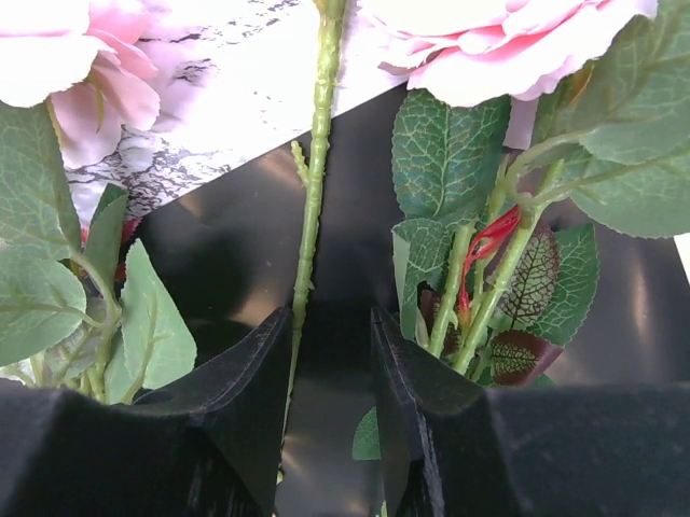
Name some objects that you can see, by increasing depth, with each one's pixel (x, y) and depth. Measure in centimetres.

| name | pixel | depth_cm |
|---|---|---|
| green plastic flower stem | [522, 165] | 8.9 |
| pink artificial flower | [465, 53] | 9.0 |
| pink artificial flower | [82, 56] | 9.2 |
| green plastic flower stem | [557, 193] | 9.5 |
| green plastic flower stem | [513, 252] | 11.9 |
| green plastic flower stem | [463, 236] | 12.2 |
| green plastic flower stem | [36, 361] | 12.3 |
| green plastic flower stem | [14, 371] | 12.4 |
| green plastic flower stem | [113, 311] | 12.6 |
| green plastic flower stem | [497, 198] | 12.7 |
| green plastic flower stem | [58, 377] | 12.8 |
| green plastic flower stem | [321, 117] | 13.4 |
| green plastic flower stem | [96, 381] | 13.7 |
| green plastic flower stem | [297, 151] | 13.7 |
| green plastic flower stem | [84, 387] | 13.8 |
| green plastic flower stem | [484, 354] | 14.4 |
| black plastic sheet | [225, 251] | 14.8 |

